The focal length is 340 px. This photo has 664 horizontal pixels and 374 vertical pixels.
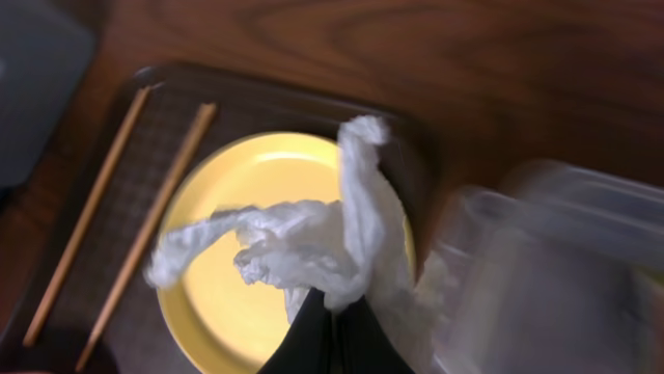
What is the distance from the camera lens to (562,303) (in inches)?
8.50

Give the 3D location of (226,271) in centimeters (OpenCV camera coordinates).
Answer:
(-8.0, 6.7, 26.3)

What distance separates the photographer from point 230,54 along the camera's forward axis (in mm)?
312

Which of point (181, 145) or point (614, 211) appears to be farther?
point (181, 145)

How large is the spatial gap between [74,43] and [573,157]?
444 millimetres

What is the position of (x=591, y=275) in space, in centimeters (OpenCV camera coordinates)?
(17.2, 5.9, 21.8)

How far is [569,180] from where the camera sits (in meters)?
0.235

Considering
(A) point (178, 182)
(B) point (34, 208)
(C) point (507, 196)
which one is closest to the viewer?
(C) point (507, 196)

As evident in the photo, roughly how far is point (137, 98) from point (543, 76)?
351 millimetres

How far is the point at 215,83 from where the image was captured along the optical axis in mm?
303

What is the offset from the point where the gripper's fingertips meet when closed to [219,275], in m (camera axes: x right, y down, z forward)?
(-0.086, 0.036, 0.169)

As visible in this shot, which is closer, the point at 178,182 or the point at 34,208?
the point at 178,182

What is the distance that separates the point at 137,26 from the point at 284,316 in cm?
32.1

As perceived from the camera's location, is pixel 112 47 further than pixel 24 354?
Yes

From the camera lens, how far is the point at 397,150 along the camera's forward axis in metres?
0.261

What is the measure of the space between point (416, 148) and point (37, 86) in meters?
0.341

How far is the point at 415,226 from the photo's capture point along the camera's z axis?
246mm

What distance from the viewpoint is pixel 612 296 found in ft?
0.700

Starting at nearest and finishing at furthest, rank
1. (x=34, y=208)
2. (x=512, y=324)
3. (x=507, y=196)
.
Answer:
(x=512, y=324), (x=507, y=196), (x=34, y=208)

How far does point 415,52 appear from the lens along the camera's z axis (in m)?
0.278

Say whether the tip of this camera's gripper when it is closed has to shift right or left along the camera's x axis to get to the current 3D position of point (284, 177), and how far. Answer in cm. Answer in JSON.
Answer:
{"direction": "left", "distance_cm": 3.5}

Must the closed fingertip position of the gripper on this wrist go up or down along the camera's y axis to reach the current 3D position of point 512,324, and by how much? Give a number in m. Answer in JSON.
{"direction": "down", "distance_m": 0.056}

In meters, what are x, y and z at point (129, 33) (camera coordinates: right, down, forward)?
(-0.205, -0.156, 0.343)

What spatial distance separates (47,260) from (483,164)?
1.242ft

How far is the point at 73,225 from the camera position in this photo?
0.301 metres

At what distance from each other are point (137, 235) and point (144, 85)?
141mm

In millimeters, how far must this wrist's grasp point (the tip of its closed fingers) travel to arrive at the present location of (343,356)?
36
